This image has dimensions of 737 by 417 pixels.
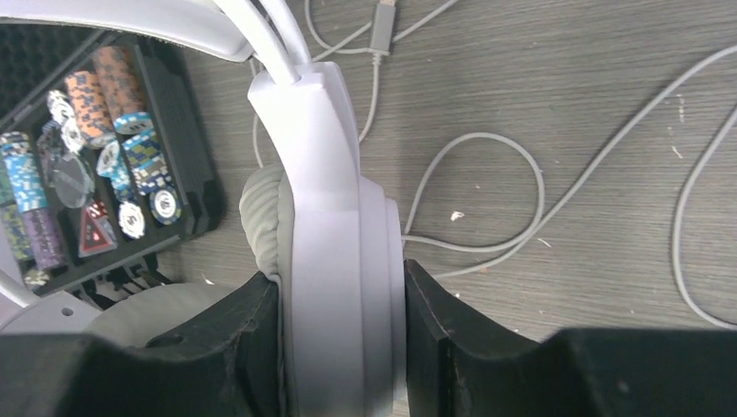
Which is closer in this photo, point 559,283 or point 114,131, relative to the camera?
point 559,283

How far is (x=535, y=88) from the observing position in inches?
11.33

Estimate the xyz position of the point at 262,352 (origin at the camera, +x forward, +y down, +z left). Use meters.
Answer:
(0.096, 0.034, 0.025)

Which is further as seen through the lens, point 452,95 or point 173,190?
point 173,190

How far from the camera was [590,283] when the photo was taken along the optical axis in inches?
11.28

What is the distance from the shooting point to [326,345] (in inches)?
4.18

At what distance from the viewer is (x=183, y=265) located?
45.7cm

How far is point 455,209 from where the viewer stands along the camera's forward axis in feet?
1.051

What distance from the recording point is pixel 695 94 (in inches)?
9.91

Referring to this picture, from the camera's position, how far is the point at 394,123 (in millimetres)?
333

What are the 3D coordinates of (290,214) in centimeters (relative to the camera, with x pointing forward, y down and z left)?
(11.8, 0.2, 2.2)

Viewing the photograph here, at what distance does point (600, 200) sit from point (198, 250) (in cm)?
38.2

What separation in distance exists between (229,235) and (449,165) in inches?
9.43

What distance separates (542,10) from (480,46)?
1.73 inches

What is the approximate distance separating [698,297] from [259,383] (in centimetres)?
28.7

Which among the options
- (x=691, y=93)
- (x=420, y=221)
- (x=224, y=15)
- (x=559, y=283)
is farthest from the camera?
(x=420, y=221)

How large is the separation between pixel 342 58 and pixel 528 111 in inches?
6.13

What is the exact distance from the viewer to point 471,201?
0.315 meters

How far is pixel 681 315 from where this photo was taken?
267 mm

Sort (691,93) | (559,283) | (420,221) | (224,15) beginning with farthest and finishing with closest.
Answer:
(420,221) → (559,283) → (691,93) → (224,15)

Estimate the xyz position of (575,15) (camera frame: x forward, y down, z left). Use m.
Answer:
(0.273, -0.126, -0.135)

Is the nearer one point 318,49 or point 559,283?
point 559,283

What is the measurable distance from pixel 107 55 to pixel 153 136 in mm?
86
